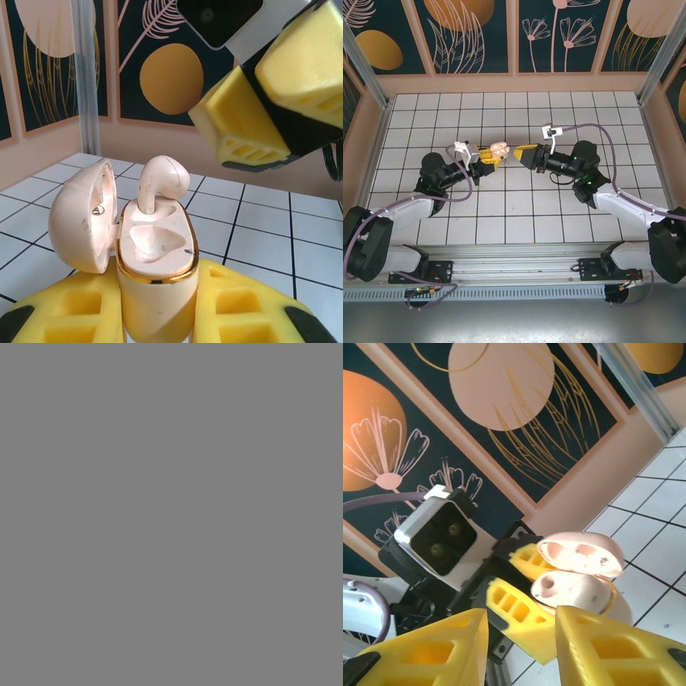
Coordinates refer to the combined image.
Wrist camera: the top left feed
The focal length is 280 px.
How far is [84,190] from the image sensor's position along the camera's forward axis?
0.256 feet

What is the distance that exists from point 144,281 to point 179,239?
0.019 m

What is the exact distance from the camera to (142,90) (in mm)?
782

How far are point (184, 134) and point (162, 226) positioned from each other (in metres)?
0.706

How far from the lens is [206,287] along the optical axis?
7.6 centimetres

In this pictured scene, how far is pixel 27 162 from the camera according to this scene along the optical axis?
2.189 feet

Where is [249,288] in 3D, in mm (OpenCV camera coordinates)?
(20, 31, 75)

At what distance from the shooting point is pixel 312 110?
0.375ft

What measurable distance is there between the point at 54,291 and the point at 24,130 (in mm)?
667

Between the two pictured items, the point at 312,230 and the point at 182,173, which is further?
the point at 312,230

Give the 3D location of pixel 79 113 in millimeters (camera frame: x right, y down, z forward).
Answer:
(-278, -175, 830)

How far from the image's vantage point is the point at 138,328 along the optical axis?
0.245 feet

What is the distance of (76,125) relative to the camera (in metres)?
0.828

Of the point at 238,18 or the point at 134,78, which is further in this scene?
the point at 134,78

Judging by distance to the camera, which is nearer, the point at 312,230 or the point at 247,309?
the point at 247,309

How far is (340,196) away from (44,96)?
2.524ft

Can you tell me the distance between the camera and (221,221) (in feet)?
1.804
